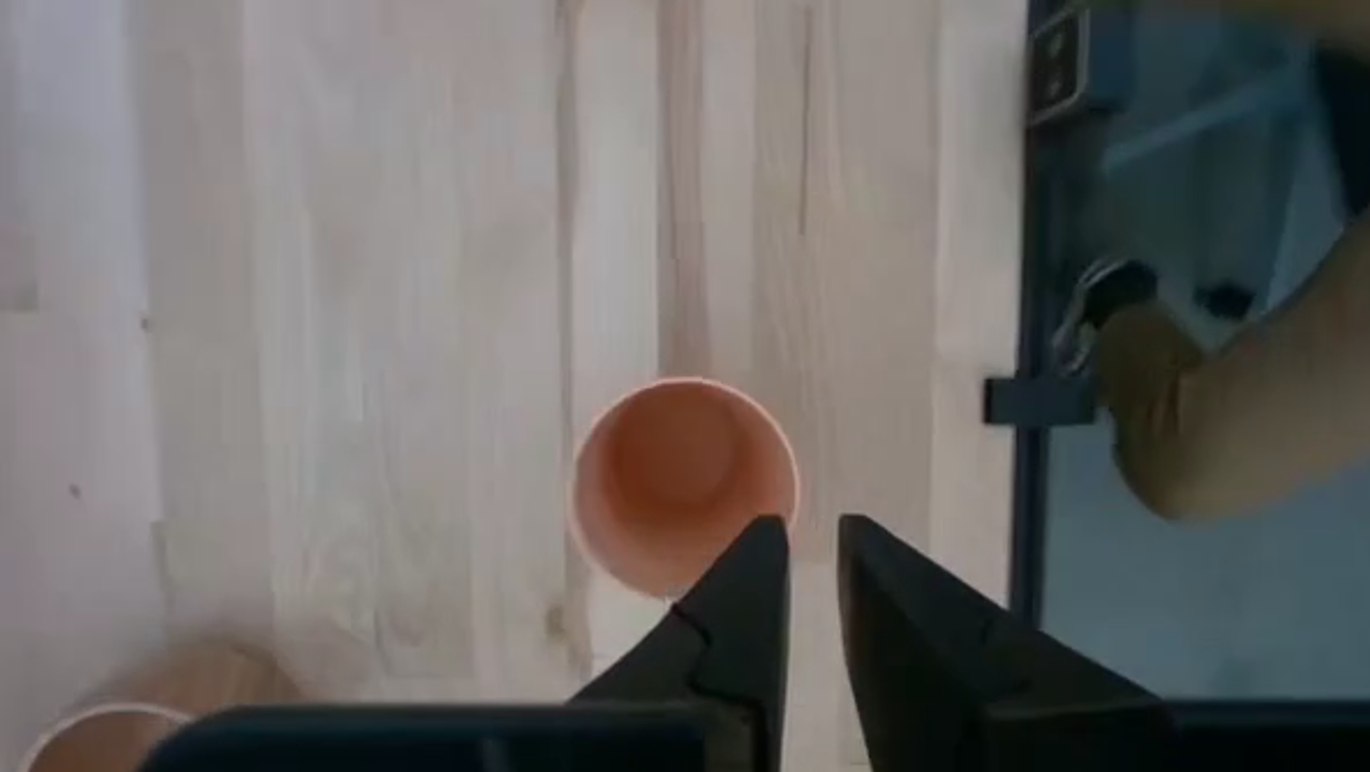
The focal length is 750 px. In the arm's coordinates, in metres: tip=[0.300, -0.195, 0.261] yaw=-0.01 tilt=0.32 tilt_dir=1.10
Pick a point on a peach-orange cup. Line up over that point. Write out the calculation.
Peach-orange cup: pixel (685, 461)
Going straight down, the gripper lands at: (690, 428)
Offset right in the picture ~ -0.003 m
Offset up in the picture ~ -0.017 m
Picture right, in the arm's axes = (cos(yaw), sin(yaw)) = (cos(-0.01), sin(-0.01)) = (1.000, -0.010)
Picture up, in the arm's axes = (-sin(yaw), cos(yaw)) = (0.010, 1.000)
Move = offset right * picture right + offset up * picture up = -0.003 * (1.000, -0.010) + (-0.017) * (0.010, 1.000) = (-0.003, -0.017) m
Goal = tip + move = (0.300, -0.195) + (-0.003, -0.017) = (0.297, -0.212) m
Distance to move = sqrt((-0.003)**2 + (-0.017)**2) = 0.017 m
Already lined up (within 0.02 m)? 0.017 < 0.02, so yes
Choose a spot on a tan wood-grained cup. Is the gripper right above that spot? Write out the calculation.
Tan wood-grained cup: pixel (209, 678)
Going straight down, the gripper lands at: (690, 428)
Offset right in the picture ~ -0.212 m
Offset up in the picture ~ -0.103 m
Picture right, in the arm's axes = (cos(yaw), sin(yaw)) = (cos(-0.01), sin(-0.01)) = (1.000, -0.010)
Picture up, in the arm's axes = (-sin(yaw), cos(yaw)) = (0.010, 1.000)
Move = offset right * picture right + offset up * picture up = -0.212 * (1.000, -0.010) + (-0.103) * (0.010, 1.000) = (-0.213, -0.101) m
Goal = tip + move = (0.300, -0.195) + (-0.213, -0.101) = (0.087, -0.296) m
Distance to move = sqrt((-0.213)**2 + (-0.101)**2) = 0.236 m
Lined up (within 0.02 m)? 0.236 >= 0.02, so no
